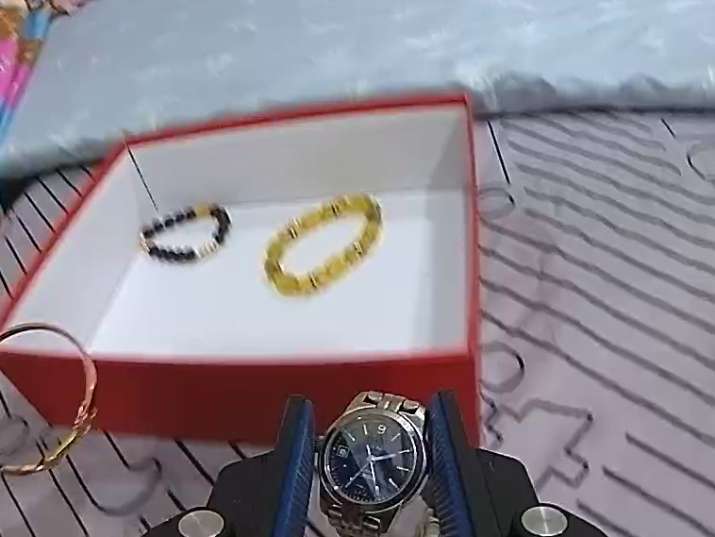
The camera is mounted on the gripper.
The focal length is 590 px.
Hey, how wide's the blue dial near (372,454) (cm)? About 1.9 centimeters, judging by the image.
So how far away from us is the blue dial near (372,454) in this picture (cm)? Estimated at 11.6 centimeters.
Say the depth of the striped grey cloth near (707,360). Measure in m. It's 0.239 meters away.
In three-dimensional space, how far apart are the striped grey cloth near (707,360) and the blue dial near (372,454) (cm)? The distance is about 19.9 centimeters.
